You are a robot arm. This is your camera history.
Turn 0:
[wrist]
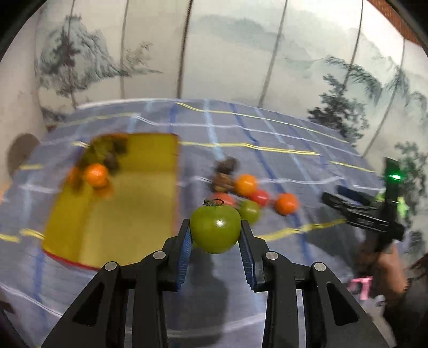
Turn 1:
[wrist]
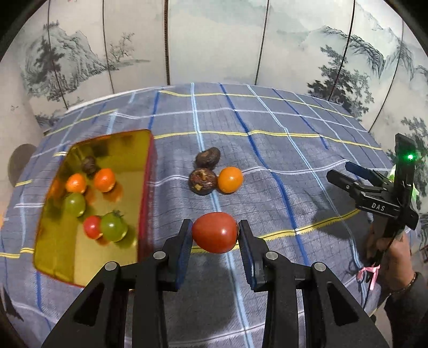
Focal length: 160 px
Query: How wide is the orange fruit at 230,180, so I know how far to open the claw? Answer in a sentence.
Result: My estimate is 36 millimetres.
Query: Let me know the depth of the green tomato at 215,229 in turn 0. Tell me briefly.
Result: Maybe 100 millimetres.
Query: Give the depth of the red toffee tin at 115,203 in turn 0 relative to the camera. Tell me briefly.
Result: Roughly 216 millimetres.
